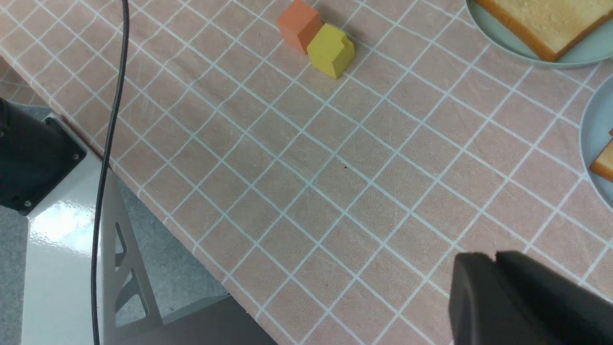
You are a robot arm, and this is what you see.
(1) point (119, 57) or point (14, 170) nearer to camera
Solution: Point (14, 170).
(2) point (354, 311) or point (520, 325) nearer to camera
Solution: Point (520, 325).
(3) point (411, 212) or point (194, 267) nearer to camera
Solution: Point (411, 212).
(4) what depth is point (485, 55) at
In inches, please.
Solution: 17.7 inches.
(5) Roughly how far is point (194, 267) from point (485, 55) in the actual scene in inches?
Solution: 40.2 inches.
